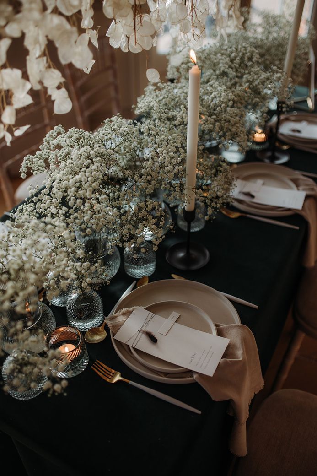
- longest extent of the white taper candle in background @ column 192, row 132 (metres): 0.317
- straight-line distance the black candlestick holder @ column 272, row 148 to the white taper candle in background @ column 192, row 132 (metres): 0.623
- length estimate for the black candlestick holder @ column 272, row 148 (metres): 0.188
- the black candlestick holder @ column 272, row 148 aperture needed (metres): 0.092
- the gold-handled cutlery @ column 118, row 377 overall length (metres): 0.222
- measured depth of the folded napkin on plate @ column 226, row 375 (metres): 1.074
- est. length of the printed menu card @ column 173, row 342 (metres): 0.199
